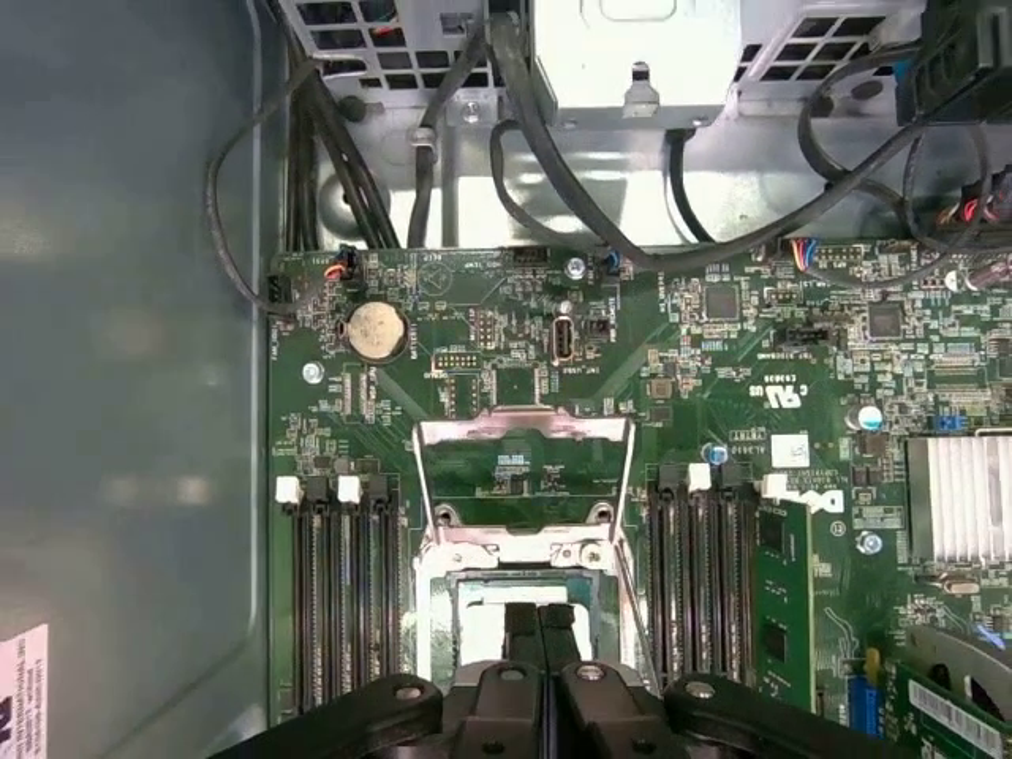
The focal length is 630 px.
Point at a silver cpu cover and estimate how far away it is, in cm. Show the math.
Position in the image: (960, 475)
Opposite edges: (959, 438), (959, 562)
Size in the image = 562 - 438 = 124 px
True size ≈ 4.2 cm
Depth = focal length * true size / size in the image = 630 * 4.2 / 124 = 21.3 cm
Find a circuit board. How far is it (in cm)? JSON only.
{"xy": [747, 367], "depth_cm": 22.2}
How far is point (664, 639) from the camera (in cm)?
21.5
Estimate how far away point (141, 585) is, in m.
0.150
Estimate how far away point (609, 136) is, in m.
0.241
